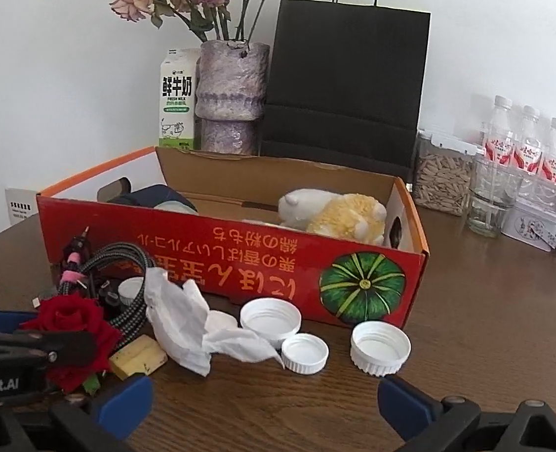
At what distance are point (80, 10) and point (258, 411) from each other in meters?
1.02

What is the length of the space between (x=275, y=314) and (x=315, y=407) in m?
0.07

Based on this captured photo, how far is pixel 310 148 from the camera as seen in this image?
0.60 m

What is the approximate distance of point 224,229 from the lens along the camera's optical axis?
247 millimetres

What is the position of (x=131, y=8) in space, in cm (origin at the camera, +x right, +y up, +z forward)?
(-23.2, 37.1, 49.5)

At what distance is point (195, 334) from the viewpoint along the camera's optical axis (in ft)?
0.60

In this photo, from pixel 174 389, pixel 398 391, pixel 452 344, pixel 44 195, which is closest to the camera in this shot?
pixel 398 391

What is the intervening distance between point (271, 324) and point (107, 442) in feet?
0.60

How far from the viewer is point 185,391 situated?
0.19m

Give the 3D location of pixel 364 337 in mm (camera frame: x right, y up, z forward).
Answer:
(58, -73, 234)

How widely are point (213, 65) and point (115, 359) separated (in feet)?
1.77

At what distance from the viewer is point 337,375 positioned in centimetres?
21.4

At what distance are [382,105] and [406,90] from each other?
4.6cm

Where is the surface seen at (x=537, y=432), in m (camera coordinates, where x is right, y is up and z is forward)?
(0.066, -0.047, 0.064)

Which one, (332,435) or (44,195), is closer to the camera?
(332,435)

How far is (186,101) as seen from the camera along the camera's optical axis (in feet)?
2.17

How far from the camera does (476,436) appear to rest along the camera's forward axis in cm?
7.0

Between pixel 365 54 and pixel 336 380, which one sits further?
pixel 365 54

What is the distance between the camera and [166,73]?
64.4 cm

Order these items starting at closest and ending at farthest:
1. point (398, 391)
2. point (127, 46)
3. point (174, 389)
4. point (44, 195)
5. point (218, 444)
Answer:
point (398, 391), point (218, 444), point (174, 389), point (44, 195), point (127, 46)

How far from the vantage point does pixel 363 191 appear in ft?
1.45

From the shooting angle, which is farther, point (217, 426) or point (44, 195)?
point (44, 195)

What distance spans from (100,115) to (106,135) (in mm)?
59
